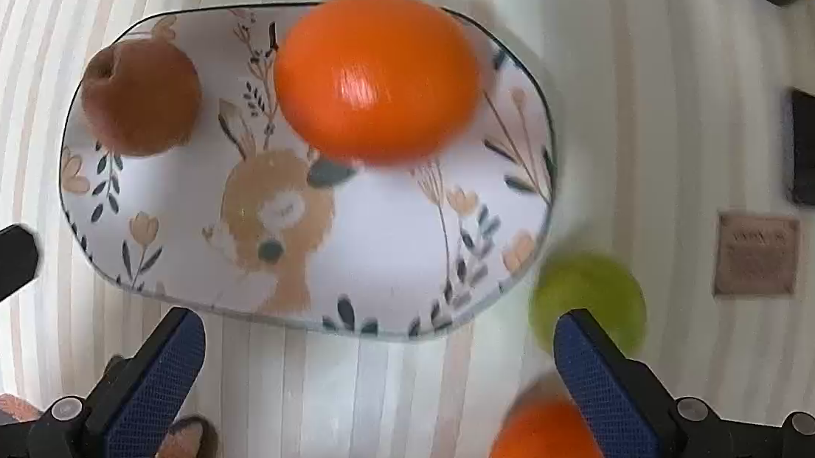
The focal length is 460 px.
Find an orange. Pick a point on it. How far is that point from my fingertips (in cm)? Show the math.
Where the fingertips would meet: pixel (381, 312), depth ≈ 12.9 cm
Orange: pixel (374, 72), depth ≈ 15.9 cm
Ahead = object depth − fingertip depth = 15.9 − 12.9 = 3.0 cm
Right of the fingertips ≈ -0.2 cm
Down from the fingertips ≈ -7.7 cm
Straight-line distance = √(ahead² + right² + down²) = √(3.0² + (-0.2)² + (-7.7)²) = 8.3 cm
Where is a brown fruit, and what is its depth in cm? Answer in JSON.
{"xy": [141, 85], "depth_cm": 19.0}
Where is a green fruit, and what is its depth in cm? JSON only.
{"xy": [583, 279], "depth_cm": 17.5}
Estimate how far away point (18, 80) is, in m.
0.283
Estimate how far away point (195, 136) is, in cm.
24.3
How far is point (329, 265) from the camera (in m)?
0.224
